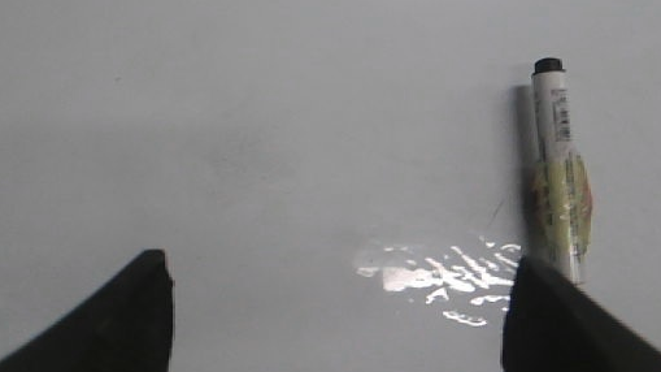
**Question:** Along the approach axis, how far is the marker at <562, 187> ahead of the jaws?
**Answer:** Close to 0.17 m.

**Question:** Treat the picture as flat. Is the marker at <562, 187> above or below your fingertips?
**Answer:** The marker at <562, 187> appears above the fingertips in the picture.

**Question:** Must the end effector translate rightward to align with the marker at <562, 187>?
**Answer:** yes

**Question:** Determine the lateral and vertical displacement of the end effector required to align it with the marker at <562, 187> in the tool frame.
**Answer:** Shift 0.10 m right and 0.06 m down.

